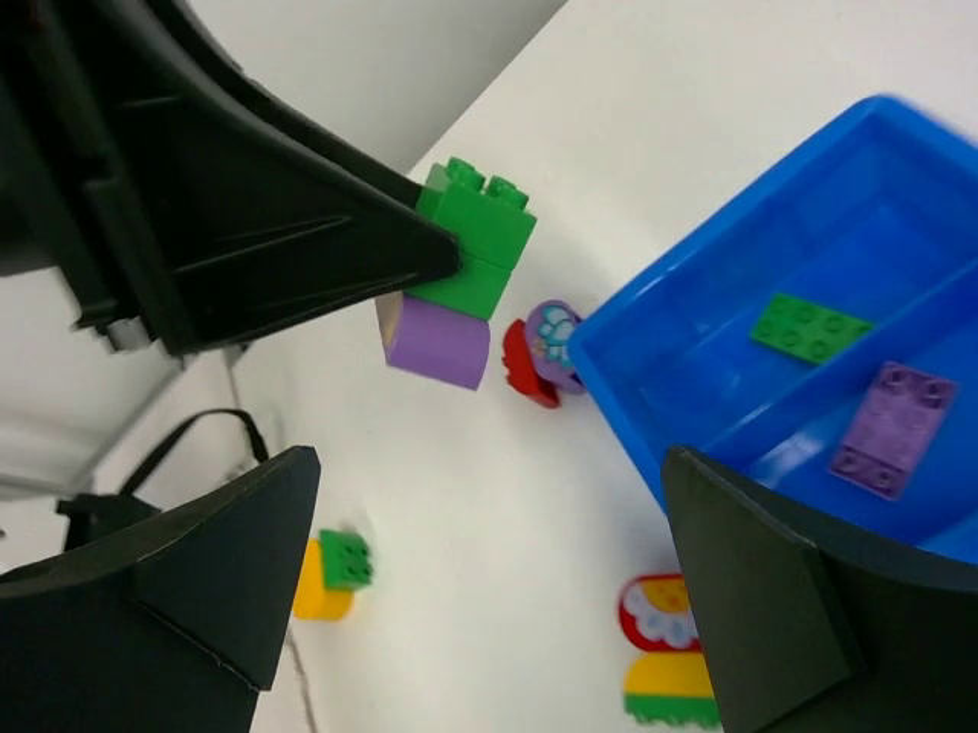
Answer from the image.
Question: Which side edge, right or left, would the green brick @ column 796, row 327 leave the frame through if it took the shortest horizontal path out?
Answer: right

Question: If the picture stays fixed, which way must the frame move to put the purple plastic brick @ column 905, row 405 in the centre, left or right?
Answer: right

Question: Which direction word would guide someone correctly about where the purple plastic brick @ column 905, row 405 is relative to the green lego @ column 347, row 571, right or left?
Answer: right

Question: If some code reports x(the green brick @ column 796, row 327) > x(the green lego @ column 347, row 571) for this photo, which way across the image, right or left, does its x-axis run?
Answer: right

